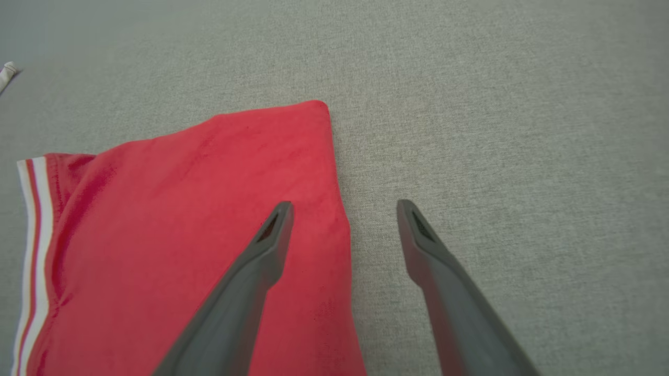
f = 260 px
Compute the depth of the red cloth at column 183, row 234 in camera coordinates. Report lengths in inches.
It's roughly 6.0 in from the lens.
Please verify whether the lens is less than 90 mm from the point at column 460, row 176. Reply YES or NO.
NO
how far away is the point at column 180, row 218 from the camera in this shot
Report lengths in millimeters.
About 155 mm.
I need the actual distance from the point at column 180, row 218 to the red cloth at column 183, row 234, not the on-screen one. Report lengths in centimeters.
My estimate is 1.0 cm.
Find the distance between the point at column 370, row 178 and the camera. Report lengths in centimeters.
Estimated at 16.6 cm.
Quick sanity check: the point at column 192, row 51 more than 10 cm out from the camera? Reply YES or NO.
YES
